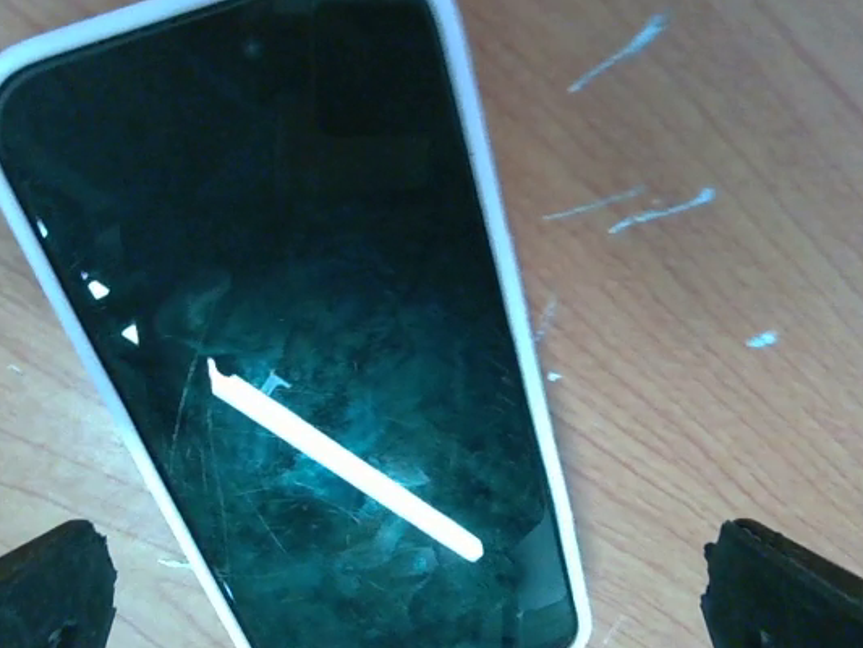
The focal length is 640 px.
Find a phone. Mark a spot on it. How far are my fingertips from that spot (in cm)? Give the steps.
Where the fingertips would meet: pixel (408, 558), depth ~ 9.5 cm
Phone: pixel (237, 166), depth ~ 9.9 cm
Ahead = object depth - fingertip depth = 9.9 - 9.5 = 0.4 cm
Right of the fingertips ~ -2.7 cm
Down from the fingertips ~ -6.0 cm
Total distance = sqrt(ahead**2 + right**2 + down**2) = sqrt(0.4**2 + (-2.7)**2 + (-6.0)**2) = 6.6 cm
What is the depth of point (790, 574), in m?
0.073
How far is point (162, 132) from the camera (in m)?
0.096
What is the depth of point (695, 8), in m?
0.107
